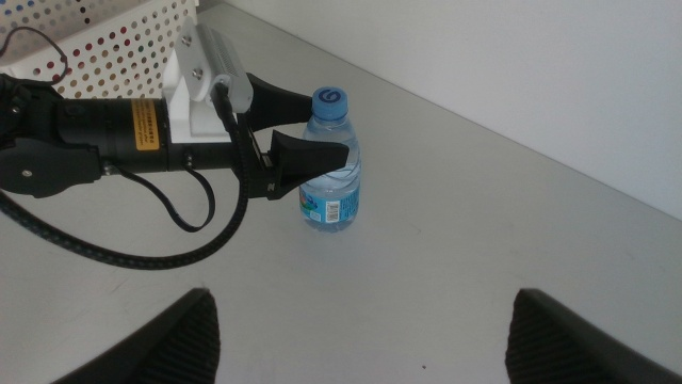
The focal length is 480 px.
Q1. the surface at 91,161 further from lens than the surface at 115,40
Answer yes or no.
A1. No

Q2. What's the distance from my viewpoint to the bottle near 333,189 (mm)? Digits only.
A2. 466

Q3. How much is the distance from the surface at 115,40 to the bottle near 333,189 (mm)? Digits only.
A3. 313

